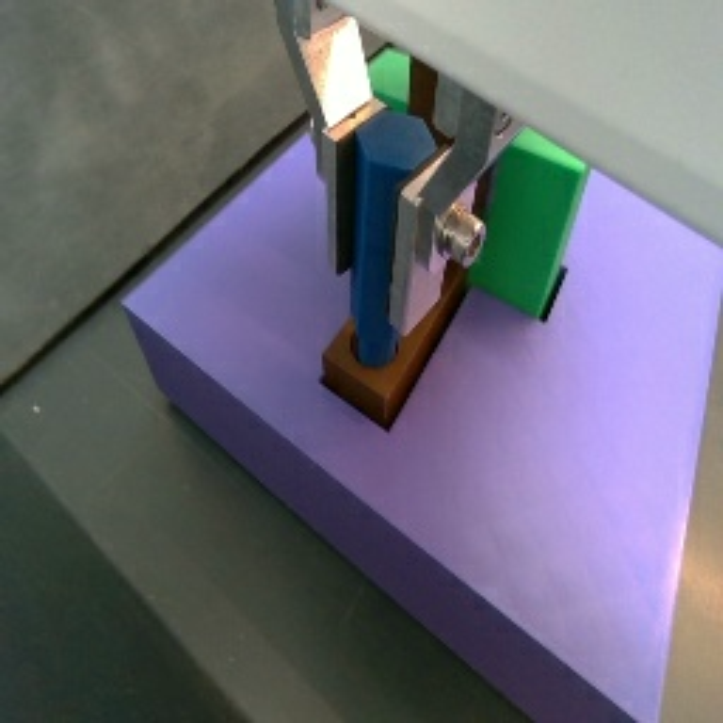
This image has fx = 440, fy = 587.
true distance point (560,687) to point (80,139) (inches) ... 13.0
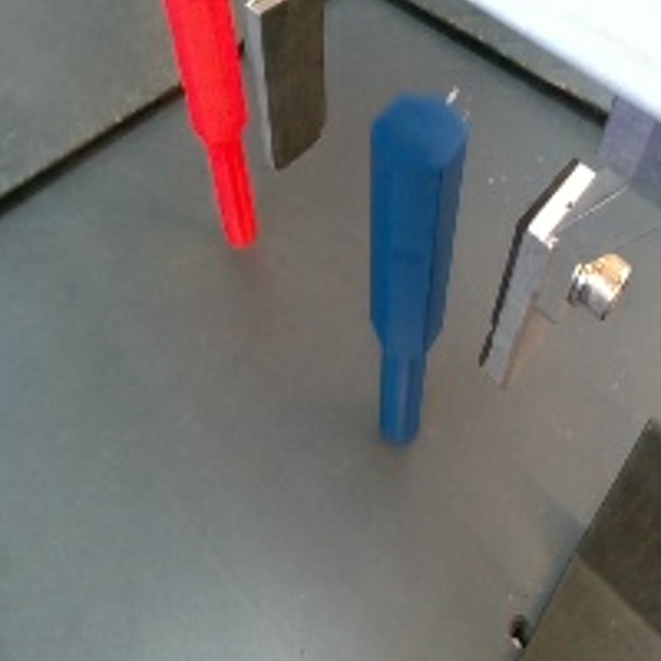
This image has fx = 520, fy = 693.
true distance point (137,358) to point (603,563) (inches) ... 7.2
